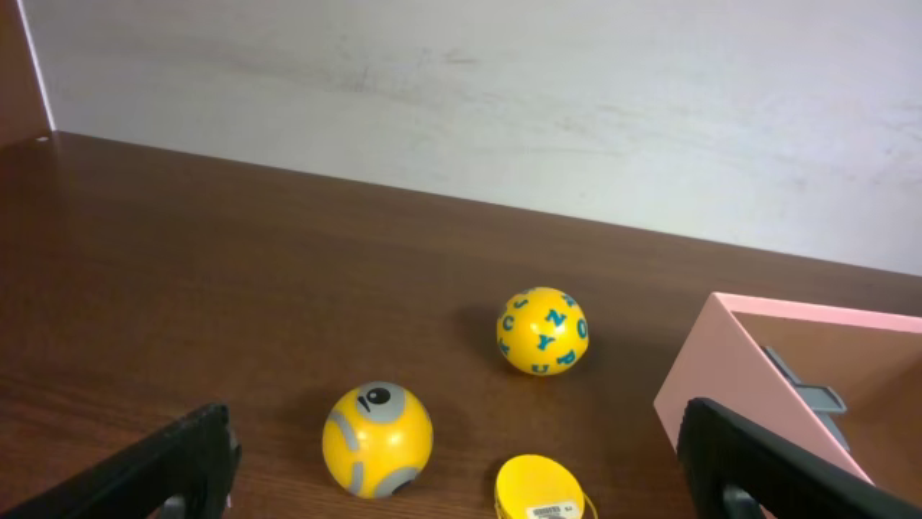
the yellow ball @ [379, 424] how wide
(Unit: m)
0.056 m
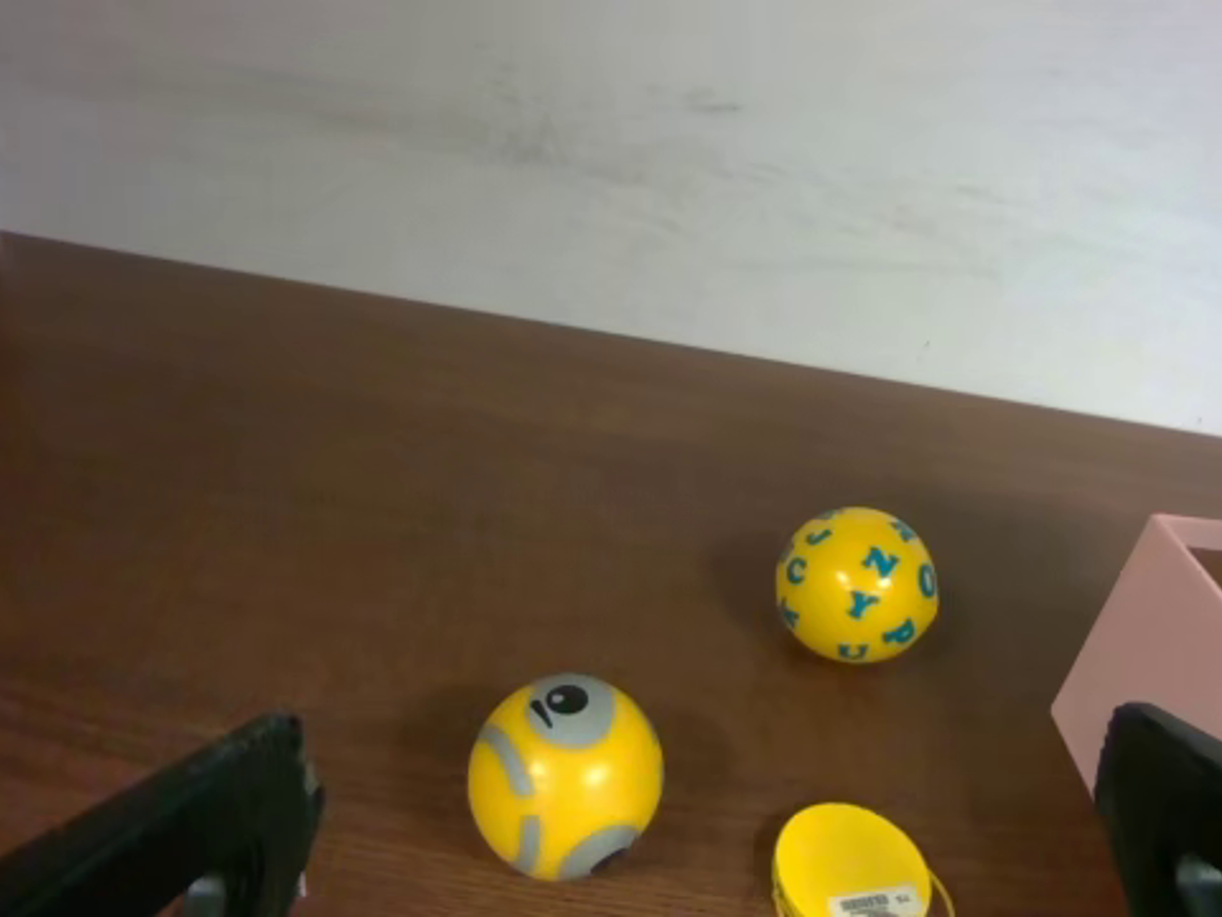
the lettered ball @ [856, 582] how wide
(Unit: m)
0.063 m
